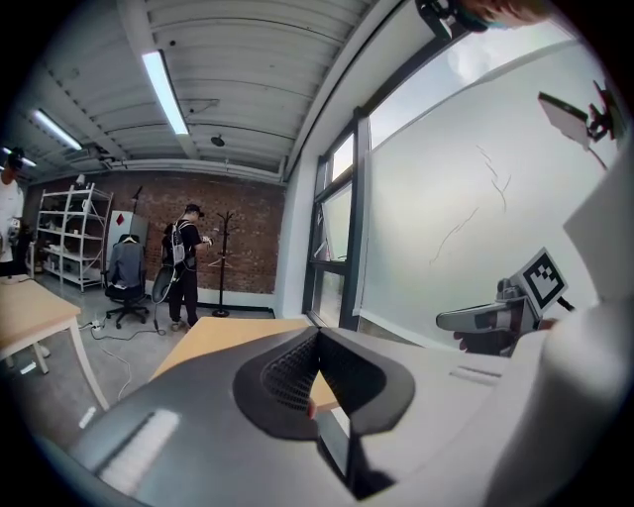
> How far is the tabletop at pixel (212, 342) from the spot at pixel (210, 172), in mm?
The real-world distance between the tabletop at pixel (212, 342) and the spot at pixel (210, 172) is approximately 2991 millimeters.
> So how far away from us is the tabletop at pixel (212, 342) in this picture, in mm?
The distance between the lens and the tabletop at pixel (212, 342) is 491 millimeters.
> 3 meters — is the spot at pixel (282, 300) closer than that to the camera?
Yep.
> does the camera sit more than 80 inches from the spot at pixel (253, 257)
Yep.
